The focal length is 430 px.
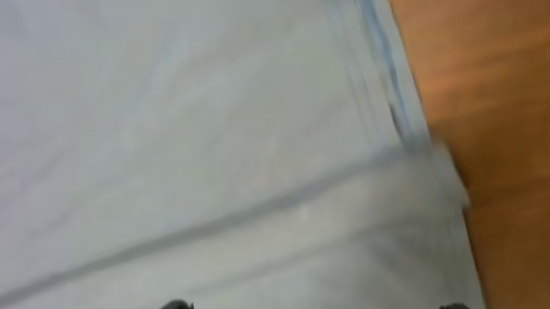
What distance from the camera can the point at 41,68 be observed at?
0.30m

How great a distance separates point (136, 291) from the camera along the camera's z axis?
295mm

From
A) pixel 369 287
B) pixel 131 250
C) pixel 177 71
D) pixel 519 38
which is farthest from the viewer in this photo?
pixel 131 250

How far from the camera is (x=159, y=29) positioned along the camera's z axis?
0.27 m

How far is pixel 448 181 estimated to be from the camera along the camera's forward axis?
0.22 metres

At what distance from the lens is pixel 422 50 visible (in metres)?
0.22

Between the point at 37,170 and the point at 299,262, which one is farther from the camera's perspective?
the point at 37,170

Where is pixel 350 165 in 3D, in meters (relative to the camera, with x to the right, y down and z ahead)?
(0.043, 0.006, 0.239)

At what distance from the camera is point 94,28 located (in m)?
0.28

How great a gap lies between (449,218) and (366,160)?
56 millimetres

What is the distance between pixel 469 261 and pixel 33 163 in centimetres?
29.3

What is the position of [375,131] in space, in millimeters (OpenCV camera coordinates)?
(56, -13, 232)

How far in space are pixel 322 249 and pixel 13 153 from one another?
0.23 metres

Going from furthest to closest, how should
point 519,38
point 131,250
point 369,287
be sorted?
point 131,250, point 369,287, point 519,38

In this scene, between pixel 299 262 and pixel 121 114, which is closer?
pixel 299 262

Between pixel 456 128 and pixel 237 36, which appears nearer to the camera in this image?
pixel 456 128

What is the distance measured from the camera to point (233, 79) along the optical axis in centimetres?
25.6

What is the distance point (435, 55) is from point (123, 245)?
23.0 cm

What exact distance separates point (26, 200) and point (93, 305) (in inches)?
3.47

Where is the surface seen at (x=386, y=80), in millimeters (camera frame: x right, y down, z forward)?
(61, -40, 228)

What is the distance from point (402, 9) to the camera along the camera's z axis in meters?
0.22

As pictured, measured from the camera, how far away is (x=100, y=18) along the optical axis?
281 millimetres

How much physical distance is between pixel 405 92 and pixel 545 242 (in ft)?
0.36
